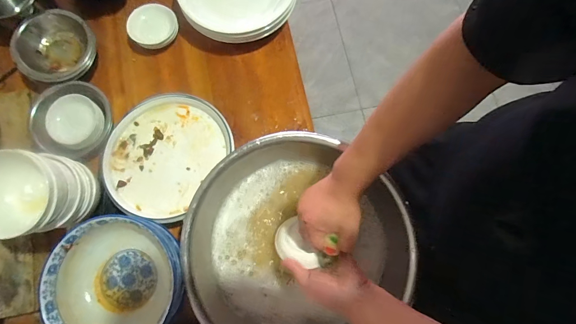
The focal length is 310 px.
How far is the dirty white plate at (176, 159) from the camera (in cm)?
59.2
